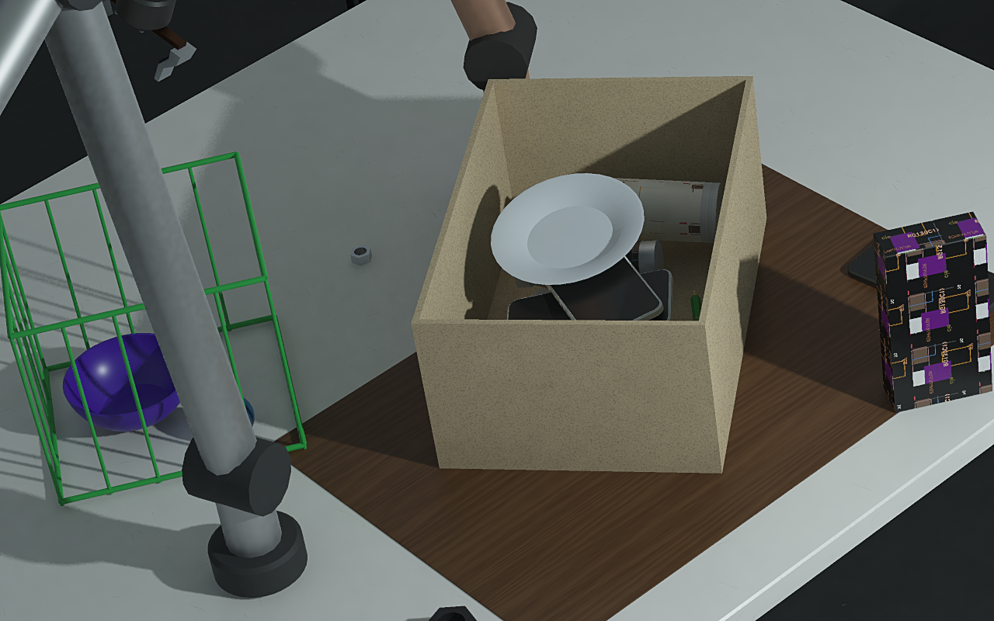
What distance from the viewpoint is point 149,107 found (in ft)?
14.29

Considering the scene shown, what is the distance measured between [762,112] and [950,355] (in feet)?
1.69

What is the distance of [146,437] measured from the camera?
8.659ft

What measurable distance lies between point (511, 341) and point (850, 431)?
32.6cm

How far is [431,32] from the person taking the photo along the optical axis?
3.22 meters

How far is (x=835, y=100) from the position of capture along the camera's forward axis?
9.890 feet

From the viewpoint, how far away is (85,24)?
2.14 metres

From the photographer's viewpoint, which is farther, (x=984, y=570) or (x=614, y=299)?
(x=984, y=570)

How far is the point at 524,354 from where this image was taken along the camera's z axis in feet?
8.31

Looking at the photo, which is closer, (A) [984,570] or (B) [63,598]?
(B) [63,598]

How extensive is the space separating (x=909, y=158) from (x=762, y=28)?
11.85 inches

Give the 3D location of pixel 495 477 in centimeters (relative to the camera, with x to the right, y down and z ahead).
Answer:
(-0.1, 15.1, 261.7)

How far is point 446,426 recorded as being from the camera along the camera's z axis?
2603 mm

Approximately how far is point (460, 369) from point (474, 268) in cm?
20.7

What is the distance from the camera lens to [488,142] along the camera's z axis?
9.173ft

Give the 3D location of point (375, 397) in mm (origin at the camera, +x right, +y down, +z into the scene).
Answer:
(-115, 82, 2730)

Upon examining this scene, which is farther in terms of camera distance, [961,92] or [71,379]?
[961,92]
